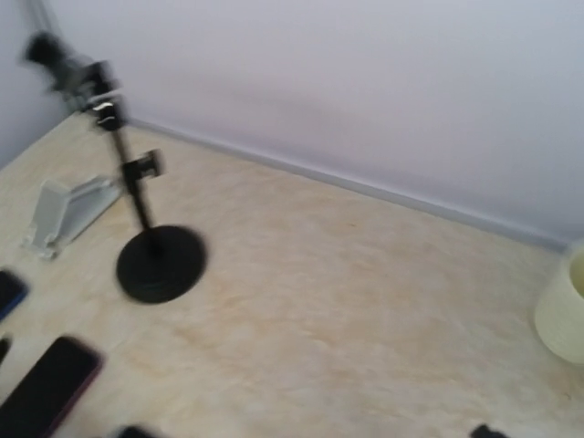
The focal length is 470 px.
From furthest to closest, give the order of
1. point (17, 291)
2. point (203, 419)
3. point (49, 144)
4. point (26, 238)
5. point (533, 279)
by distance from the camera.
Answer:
point (49, 144), point (26, 238), point (17, 291), point (533, 279), point (203, 419)

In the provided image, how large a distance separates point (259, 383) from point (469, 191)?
341mm

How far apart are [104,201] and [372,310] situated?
1.322 feet

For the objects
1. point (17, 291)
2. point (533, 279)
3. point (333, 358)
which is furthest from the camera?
point (17, 291)

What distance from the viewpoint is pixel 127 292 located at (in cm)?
51.7

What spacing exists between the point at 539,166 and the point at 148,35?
572 mm

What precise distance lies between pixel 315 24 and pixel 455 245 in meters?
0.304

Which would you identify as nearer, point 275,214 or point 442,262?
point 442,262

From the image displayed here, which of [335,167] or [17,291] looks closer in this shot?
[17,291]

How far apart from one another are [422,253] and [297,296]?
15.3cm

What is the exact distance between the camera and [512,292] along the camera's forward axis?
0.469 meters

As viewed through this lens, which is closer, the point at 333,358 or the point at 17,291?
the point at 333,358

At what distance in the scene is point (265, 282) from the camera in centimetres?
52.0

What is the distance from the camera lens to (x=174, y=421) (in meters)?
0.414

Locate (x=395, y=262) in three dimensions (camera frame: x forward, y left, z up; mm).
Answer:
(518, -122, -49)

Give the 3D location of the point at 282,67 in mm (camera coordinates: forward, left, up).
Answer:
(580, 7, 195)

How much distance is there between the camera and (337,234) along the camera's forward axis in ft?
1.832

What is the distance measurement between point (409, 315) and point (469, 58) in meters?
0.272

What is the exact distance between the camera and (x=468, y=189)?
554 mm

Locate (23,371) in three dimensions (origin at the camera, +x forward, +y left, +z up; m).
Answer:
(0.463, 0.294, -0.170)

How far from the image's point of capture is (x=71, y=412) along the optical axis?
0.426 m

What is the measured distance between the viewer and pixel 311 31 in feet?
1.713

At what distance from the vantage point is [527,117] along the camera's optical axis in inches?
17.79
